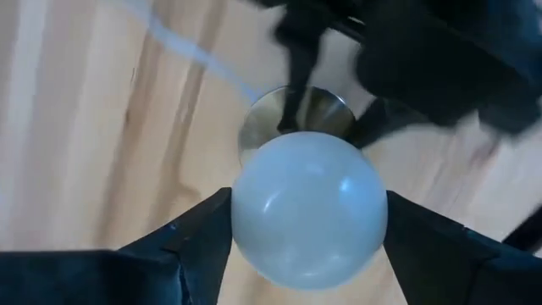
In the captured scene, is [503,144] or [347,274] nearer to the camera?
[347,274]

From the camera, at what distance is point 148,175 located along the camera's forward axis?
250mm

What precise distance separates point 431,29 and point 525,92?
1.48 inches

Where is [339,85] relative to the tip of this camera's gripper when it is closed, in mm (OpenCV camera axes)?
(42, -75, 109)

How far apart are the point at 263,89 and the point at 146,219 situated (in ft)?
0.535

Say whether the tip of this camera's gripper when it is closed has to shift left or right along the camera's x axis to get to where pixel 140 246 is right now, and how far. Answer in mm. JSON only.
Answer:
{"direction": "left", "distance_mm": 41}

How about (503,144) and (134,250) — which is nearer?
(134,250)

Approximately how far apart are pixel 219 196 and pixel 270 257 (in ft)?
0.089

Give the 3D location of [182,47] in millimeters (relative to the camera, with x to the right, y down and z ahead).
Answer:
(-75, -89, 224)

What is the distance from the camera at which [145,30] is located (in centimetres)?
22.4

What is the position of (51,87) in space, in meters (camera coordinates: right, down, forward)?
(-0.197, -0.060, 0.241)

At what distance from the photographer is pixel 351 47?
0.695 ft

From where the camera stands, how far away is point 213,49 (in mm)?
223

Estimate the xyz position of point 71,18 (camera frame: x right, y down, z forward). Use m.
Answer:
(-0.169, -0.114, 0.227)

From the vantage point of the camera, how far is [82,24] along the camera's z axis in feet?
0.745

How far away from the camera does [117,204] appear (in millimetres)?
258

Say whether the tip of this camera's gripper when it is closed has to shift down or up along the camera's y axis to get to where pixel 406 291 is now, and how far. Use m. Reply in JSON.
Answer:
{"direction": "down", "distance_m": 0.023}

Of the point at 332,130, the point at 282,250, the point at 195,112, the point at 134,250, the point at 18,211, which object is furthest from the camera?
the point at 18,211

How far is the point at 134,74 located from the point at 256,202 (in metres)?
0.200

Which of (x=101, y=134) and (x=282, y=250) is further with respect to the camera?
(x=101, y=134)

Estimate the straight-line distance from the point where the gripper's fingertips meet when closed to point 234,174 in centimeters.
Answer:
14.1

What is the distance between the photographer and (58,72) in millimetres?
237

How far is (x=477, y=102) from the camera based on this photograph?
92 mm

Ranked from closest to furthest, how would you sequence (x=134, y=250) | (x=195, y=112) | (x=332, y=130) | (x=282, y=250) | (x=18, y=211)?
(x=134, y=250), (x=282, y=250), (x=332, y=130), (x=195, y=112), (x=18, y=211)

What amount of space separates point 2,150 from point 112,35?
157mm

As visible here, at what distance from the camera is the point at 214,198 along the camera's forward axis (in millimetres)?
95
